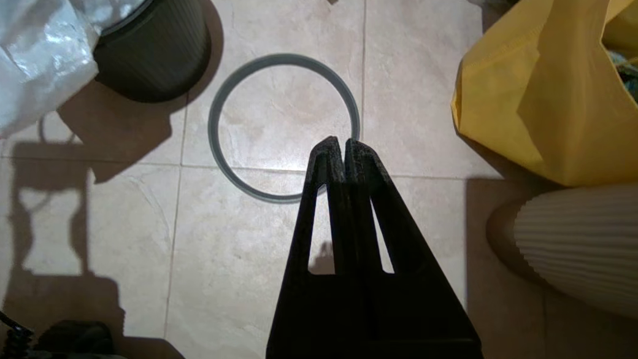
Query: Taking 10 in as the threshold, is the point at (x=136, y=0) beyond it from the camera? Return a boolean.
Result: True
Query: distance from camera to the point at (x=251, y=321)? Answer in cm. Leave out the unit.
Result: 63.1
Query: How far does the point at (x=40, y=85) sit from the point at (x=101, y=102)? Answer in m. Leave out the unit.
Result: 0.299
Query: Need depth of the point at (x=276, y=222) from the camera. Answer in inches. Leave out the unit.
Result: 25.6
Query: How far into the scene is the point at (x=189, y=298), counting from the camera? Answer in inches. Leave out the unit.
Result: 24.9
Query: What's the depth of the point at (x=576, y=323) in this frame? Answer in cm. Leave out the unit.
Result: 64.7
